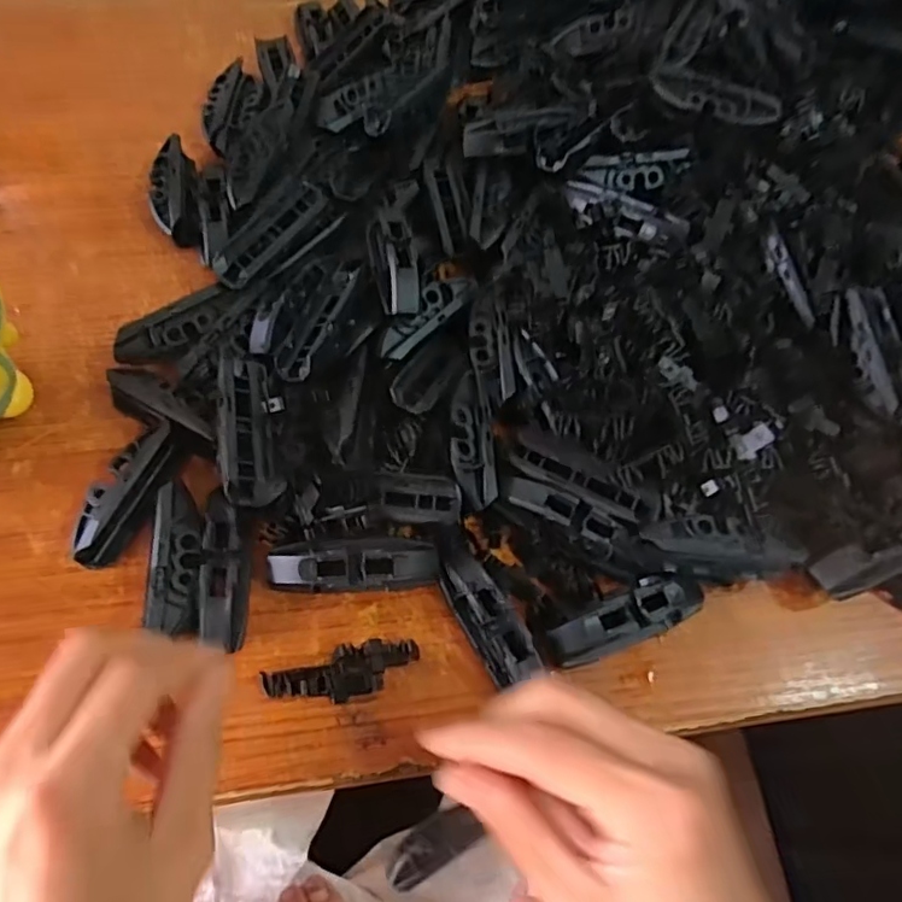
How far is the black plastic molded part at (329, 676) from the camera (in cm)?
28.4
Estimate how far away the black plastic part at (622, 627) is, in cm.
29.7
